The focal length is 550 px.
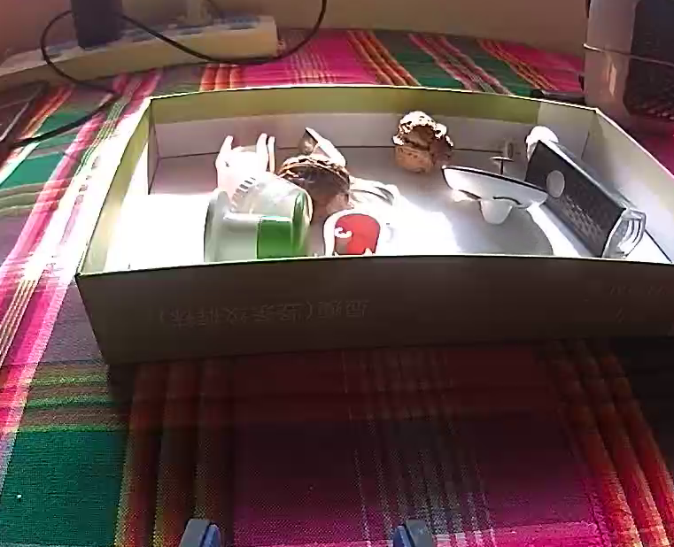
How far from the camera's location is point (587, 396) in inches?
6.31

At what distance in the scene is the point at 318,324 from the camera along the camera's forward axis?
16.0 centimetres

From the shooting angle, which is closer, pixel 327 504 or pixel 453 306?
pixel 327 504

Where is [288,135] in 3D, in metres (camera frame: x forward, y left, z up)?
(0.274, 0.024, 0.071)

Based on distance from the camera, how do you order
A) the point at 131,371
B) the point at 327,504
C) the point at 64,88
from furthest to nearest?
the point at 64,88 > the point at 131,371 > the point at 327,504

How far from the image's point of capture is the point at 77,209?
23.8cm

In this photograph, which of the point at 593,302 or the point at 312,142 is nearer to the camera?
the point at 593,302

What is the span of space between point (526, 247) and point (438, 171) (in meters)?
0.066

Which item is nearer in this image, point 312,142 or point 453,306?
point 453,306

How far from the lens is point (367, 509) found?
12.7 centimetres

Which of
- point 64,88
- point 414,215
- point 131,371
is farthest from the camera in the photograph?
point 64,88

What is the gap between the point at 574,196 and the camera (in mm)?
230

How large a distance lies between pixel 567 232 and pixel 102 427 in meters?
0.206

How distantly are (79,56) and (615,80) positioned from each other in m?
0.416

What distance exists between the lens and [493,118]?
28.1 centimetres

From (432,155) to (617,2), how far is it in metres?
0.221

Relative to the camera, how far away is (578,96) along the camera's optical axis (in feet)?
1.312

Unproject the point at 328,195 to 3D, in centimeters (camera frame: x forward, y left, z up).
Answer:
(21.1, 0.3, 3.1)

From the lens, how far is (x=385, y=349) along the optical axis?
17.0 cm

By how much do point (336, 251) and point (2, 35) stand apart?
0.533 m

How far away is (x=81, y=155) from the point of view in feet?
0.939

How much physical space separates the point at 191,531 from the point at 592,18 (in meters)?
0.407

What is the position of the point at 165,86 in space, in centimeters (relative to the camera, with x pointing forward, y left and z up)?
(37.8, 12.3, 14.5)
